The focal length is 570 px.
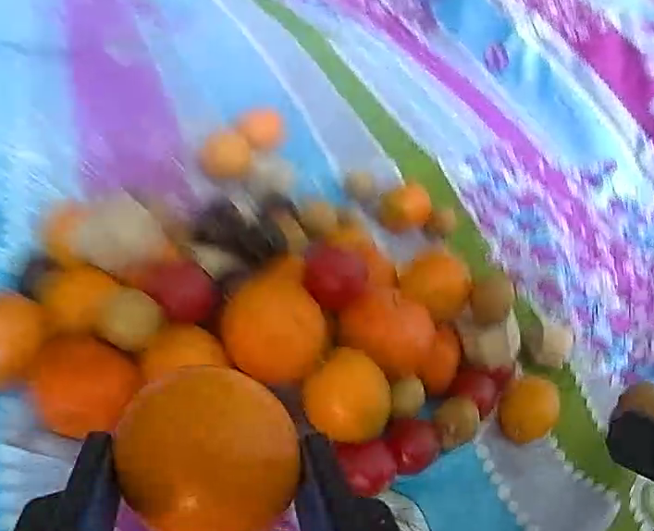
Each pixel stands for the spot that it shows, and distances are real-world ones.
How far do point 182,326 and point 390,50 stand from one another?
0.582 m

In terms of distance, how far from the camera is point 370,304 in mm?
249

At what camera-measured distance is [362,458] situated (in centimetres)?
22.5

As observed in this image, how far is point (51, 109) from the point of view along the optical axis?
350 mm

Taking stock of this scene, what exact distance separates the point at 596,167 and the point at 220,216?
524 millimetres

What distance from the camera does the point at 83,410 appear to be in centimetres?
18.8

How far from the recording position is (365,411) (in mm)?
220

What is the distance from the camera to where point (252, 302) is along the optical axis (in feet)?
0.720

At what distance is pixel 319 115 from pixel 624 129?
15.94 inches

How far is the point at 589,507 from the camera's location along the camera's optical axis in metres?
0.255

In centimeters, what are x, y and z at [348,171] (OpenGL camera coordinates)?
(1.7, 7.1, -42.8)

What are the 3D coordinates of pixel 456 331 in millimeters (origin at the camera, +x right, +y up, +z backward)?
(68, -33, -290)

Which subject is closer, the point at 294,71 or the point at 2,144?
the point at 2,144

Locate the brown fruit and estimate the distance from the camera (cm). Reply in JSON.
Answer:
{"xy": [645, 401], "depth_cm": 17.4}

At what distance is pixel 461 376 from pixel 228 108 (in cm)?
27.4

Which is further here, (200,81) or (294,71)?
(294,71)

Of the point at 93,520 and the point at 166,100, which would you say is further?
the point at 166,100

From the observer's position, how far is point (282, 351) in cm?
21.7
